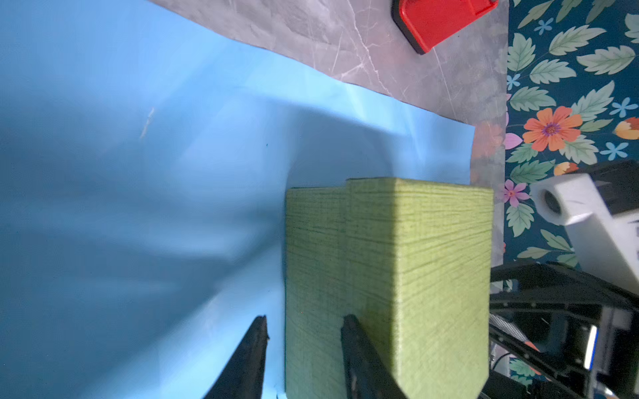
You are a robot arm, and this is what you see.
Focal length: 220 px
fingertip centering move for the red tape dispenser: Right 11.3 cm / up 13.3 cm.
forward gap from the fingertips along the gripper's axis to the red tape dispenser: 18.5 cm.
